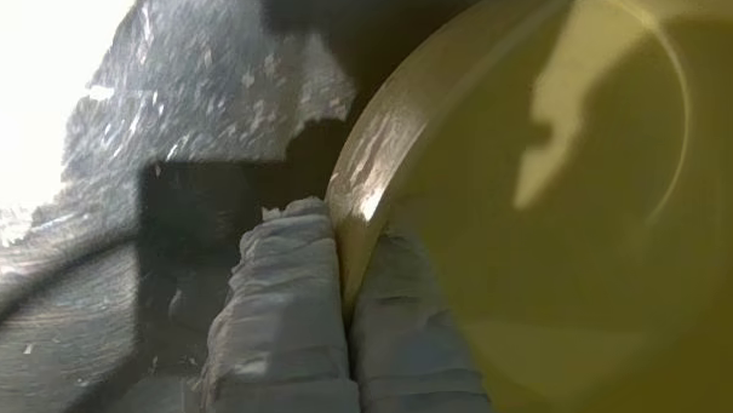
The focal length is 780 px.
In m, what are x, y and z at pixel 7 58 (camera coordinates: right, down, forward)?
(-0.080, -0.033, 0.169)

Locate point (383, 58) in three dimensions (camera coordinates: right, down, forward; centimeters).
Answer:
(0.3, -3.4, 18.9)

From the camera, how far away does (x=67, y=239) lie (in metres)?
0.181

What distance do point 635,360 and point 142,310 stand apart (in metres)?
0.122

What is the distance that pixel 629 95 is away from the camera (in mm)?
186

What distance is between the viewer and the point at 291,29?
0.183 m

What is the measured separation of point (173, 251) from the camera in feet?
0.617

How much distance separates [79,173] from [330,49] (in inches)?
2.58

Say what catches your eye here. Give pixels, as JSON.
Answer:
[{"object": "yellow bowl", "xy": [692, 252]}]

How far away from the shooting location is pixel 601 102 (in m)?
0.185

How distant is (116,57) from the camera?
175 millimetres

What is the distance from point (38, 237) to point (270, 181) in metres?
0.058

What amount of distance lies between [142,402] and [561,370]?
10.6 cm

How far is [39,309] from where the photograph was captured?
0.183m

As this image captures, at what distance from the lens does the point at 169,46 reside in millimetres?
177
